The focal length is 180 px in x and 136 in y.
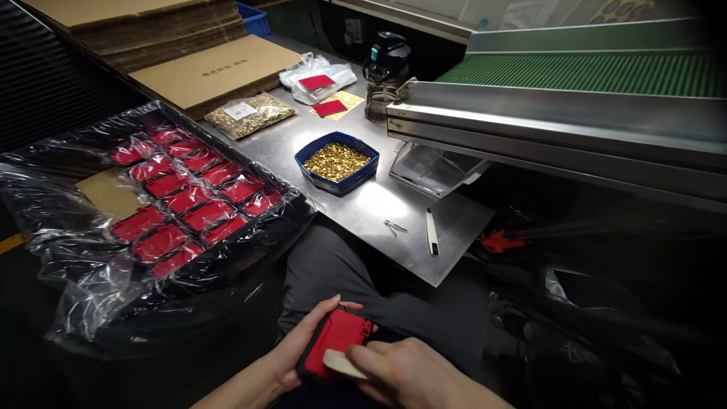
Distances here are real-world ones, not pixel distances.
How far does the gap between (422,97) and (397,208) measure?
0.31 meters

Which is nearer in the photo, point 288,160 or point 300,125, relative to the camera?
point 288,160

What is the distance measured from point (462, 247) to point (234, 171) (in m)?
0.60

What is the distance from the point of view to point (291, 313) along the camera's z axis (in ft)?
1.10

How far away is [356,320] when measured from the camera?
0.27 metres

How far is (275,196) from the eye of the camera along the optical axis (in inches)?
15.88

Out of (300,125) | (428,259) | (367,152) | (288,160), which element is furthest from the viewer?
(300,125)

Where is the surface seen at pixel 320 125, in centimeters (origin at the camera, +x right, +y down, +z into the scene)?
(-12.8, -33.1, 55.8)

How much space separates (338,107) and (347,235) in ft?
1.82

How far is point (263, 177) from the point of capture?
0.38 m

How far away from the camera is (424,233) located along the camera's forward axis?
0.41 metres

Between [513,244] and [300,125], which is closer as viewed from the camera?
[513,244]

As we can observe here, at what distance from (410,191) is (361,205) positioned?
138 mm

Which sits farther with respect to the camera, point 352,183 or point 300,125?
point 300,125

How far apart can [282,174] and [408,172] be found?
331 mm

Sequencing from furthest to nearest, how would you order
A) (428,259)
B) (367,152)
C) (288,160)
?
(288,160)
(367,152)
(428,259)

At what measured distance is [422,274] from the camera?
1.221 ft

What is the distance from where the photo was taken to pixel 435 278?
0.37 meters

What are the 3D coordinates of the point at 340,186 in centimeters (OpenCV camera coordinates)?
(-4.5, -5.4, 39.6)

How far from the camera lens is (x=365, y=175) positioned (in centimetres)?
43.3

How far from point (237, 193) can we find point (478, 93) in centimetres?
54.7

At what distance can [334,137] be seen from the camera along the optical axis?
0.44 metres

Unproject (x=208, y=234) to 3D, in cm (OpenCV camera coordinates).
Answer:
(-32.1, 8.6, 37.2)
